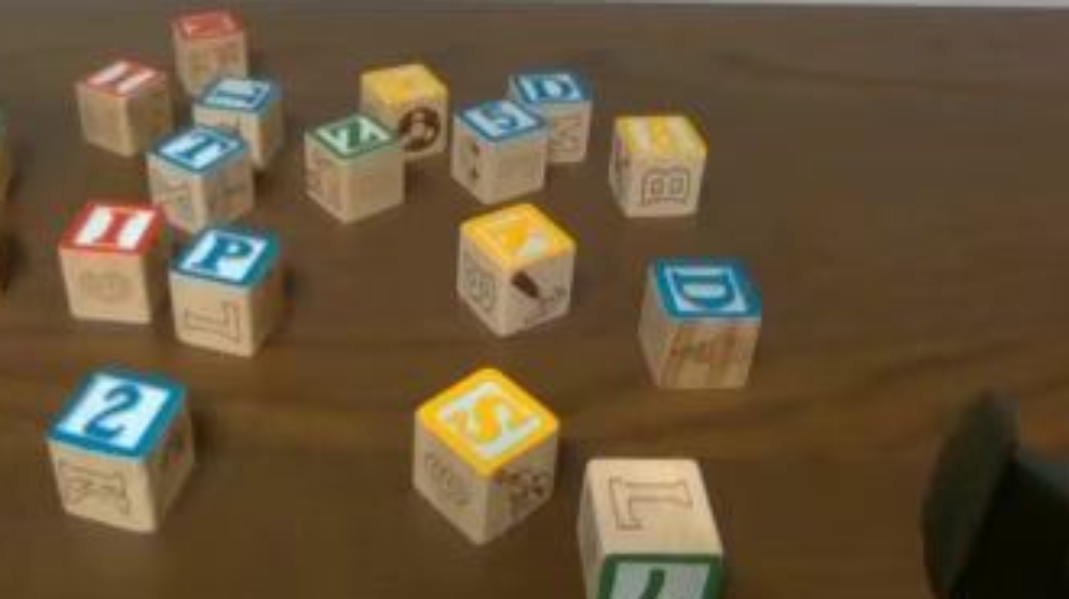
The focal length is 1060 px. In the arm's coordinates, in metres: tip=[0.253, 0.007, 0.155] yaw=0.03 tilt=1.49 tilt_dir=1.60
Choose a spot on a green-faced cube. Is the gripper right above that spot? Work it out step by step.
Green-faced cube: at (646, 519)
Spot straight below the gripper: below the picture
Offset right in the picture ~ 0.061 m
Offset up in the picture ~ 0.117 m
Picture right, in the arm's axes = (cos(yaw), sin(yaw)) = (cos(0.03), sin(0.03)) = (1.000, 0.030)
Picture up, in the arm's axes = (-sin(yaw), cos(yaw)) = (-0.030, 1.000)
Move = offset right * picture right + offset up * picture up = 0.061 * (1.000, 0.030) + 0.117 * (-0.030, 1.000) = (0.057, 0.119) m
Goal = tip + move = (0.253, 0.007) + (0.057, 0.119) = (0.310, 0.126) m
Length of the move = sqrt(0.057**2 + 0.119**2) = 0.132 m
Lined up (within 0.02 m)? 0.132 >= 0.02, so no
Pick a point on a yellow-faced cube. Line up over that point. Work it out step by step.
Yellow-faced cube: at (481, 425)
Spot straight below the gripper: below the picture
Offset right in the picture ~ 0.021 m
Offset up in the picture ~ 0.145 m
Picture right, in the arm's axes = (cos(yaw), sin(yaw)) = (cos(0.03), sin(0.03)) = (1.000, 0.030)
Picture up, in the arm's axes = (-sin(yaw), cos(yaw)) = (-0.030, 1.000)
Move = offset right * picture right + offset up * picture up = 0.021 * (1.000, 0.030) + 0.145 * (-0.030, 1.000) = (0.017, 0.146) m
Goal = tip + move = (0.253, 0.007) + (0.017, 0.146) = (0.270, 0.153) m
Length of the move = sqrt(0.017**2 + 0.146**2) = 0.147 m
Already lined up (within 0.02 m)? 0.147 >= 0.02, so no
